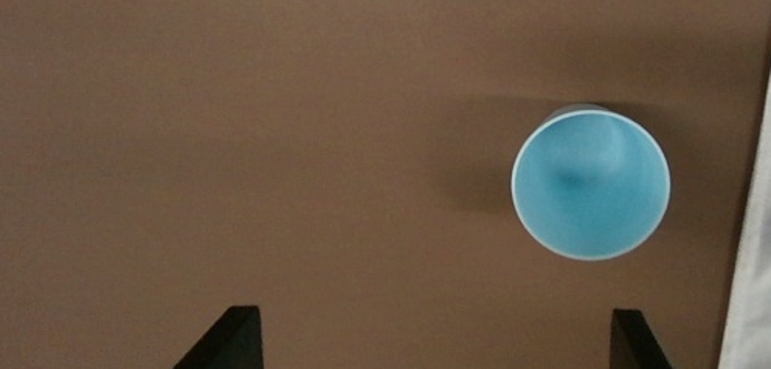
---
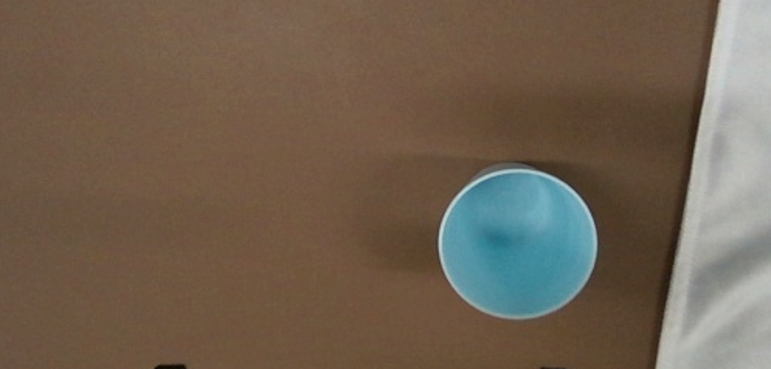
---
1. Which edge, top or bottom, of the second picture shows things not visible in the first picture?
top
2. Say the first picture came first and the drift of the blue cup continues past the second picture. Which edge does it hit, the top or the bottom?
the bottom
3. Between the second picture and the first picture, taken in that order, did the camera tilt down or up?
down
